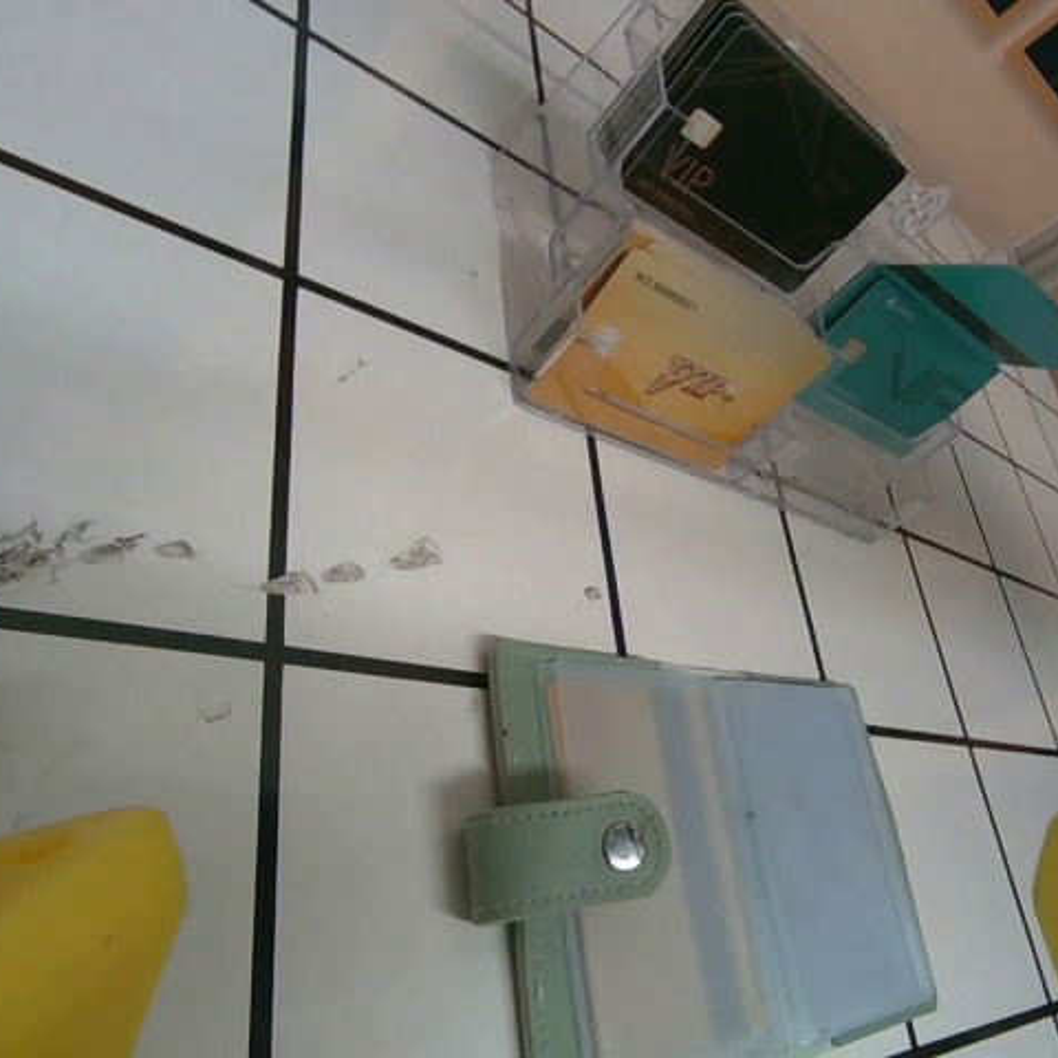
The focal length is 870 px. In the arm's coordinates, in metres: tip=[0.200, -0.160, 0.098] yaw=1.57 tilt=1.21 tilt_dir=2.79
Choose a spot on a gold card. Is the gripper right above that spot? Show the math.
Gold card: pixel (679, 364)
Where the gripper would land: (250, 954)
Error right in the picture: about 0.080 m
Error up in the picture: about 0.171 m
Picture right, in the arm's axes = (cos(yaw), sin(yaw)) = (cos(1.57), sin(1.57)) = (0.001, 1.000)
Picture up, in the arm's axes = (-sin(yaw), cos(yaw)) = (-1.000, 0.001)
Move = error right * picture right + error up * picture up = 0.080 * (0.001, 1.000) + 0.171 * (-1.000, 0.001) = (-0.171, 0.080) m
Goal = tip + move = (0.200, -0.160) + (-0.171, 0.080) = (0.029, -0.080) m
Length of the move = sqrt((-0.171)^2 + 0.080^2) = 0.189 m
Lined up (within 0.02 m)? 0.189 >= 0.02, so no
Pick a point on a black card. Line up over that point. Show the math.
Black card: pixel (768, 144)
Where the gripper would land: (250, 954)
Error right in the picture: about 0.069 m
Error up in the picture: about 0.220 m
Picture right, in the arm's axes = (cos(yaw), sin(yaw)) = (cos(1.57), sin(1.57)) = (0.001, 1.000)
Picture up, in the arm's axes = (-sin(yaw), cos(yaw)) = (-1.000, 0.001)
Move = error right * picture right + error up * picture up = 0.069 * (0.001, 1.000) + 0.220 * (-1.000, 0.001) = (-0.220, 0.069) m
Goal = tip + move = (0.200, -0.160) + (-0.220, 0.069) = (-0.020, -0.091) m
Length of the move = sqrt((-0.220)^2 + 0.069^2) = 0.231 m
Already lined up (within 0.02 m)? 0.231 >= 0.02, so no
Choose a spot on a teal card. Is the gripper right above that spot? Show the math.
Teal card: pixel (975, 305)
Where the gripper would land: (250, 954)
Error right in the picture: about 0.161 m
Error up in the picture: about 0.208 m
Picture right, in the arm's axes = (cos(yaw), sin(yaw)) = (cos(1.57), sin(1.57)) = (0.001, 1.000)
Picture up, in the arm's axes = (-sin(yaw), cos(yaw)) = (-1.000, 0.001)
Move = error right * picture right + error up * picture up = 0.161 * (0.001, 1.000) + 0.208 * (-1.000, 0.001) = (-0.208, 0.161) m
Goal = tip + move = (0.200, -0.160) + (-0.208, 0.161) = (-0.008, 0.001) m
Length of the move = sqrt((-0.208)^2 + 0.161^2) = 0.263 m
Lined up (within 0.02 m)? 0.263 >= 0.02, so no
